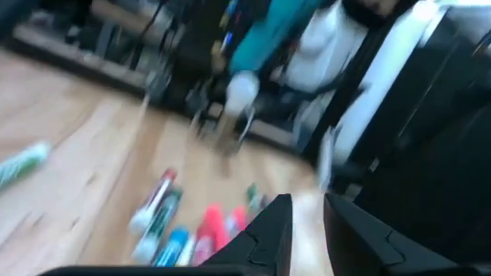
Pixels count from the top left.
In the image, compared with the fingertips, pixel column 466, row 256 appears lower.
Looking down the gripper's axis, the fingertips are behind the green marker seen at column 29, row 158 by 0.20 metres.
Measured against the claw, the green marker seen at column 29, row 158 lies left.
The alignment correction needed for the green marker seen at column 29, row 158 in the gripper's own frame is 0.29 metres to the left and 0.06 metres down.
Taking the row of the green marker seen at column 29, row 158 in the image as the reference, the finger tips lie below it.
